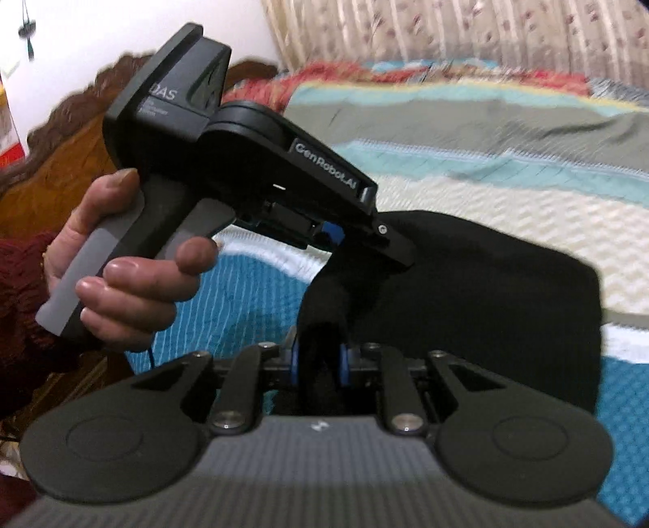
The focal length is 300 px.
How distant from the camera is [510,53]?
2.743 ft

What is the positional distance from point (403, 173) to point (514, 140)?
250mm

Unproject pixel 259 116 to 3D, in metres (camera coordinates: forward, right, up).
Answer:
(0.103, -0.023, 0.054)

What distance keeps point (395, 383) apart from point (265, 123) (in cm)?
9.7

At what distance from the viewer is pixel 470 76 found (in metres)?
0.756

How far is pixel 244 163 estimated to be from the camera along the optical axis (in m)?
0.115

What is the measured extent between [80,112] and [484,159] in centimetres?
124.3

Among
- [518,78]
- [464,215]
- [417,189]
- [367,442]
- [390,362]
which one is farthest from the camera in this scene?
[518,78]

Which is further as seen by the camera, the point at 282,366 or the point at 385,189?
the point at 385,189

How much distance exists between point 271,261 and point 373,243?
29.4 cm

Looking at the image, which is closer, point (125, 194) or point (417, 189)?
point (125, 194)

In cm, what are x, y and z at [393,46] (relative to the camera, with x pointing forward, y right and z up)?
(109.6, 33.2, 96.7)

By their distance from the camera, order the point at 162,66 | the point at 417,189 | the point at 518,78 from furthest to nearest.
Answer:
1. the point at 518,78
2. the point at 417,189
3. the point at 162,66

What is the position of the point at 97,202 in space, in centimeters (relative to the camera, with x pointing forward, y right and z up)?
(11.4, -10.7, 2.8)

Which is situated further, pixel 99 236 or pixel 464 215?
pixel 464 215

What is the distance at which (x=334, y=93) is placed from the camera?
2.872ft

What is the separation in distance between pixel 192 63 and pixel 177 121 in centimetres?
3.9

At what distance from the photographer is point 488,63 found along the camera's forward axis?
0.872 metres

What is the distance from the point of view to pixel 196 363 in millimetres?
79

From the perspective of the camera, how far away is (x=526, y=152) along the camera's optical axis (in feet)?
1.491

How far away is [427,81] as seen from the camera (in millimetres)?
867

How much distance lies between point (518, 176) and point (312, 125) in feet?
1.921

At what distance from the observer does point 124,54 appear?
2.698ft
